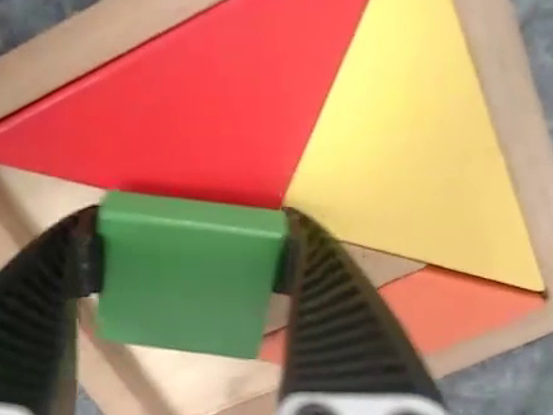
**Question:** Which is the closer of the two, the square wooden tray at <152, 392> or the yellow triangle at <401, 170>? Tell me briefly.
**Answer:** The yellow triangle is nearer the lens.

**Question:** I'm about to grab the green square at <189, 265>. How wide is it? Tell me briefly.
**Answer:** Close to 35mm.

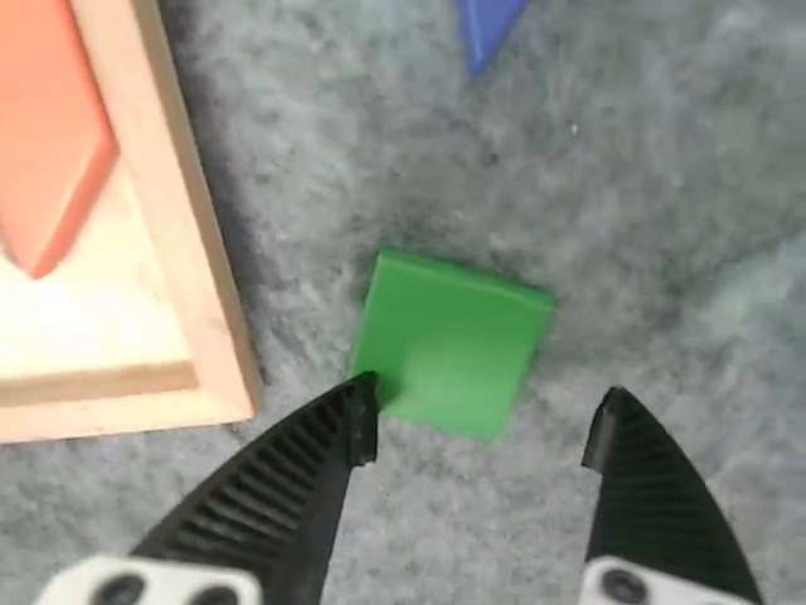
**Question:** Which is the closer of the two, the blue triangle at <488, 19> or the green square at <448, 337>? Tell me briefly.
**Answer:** The blue triangle is nearer the lens.

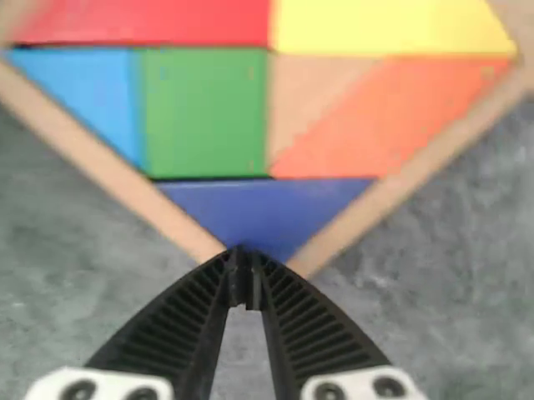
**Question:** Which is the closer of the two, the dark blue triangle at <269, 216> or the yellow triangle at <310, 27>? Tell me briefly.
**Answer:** The yellow triangle is nearer the lens.

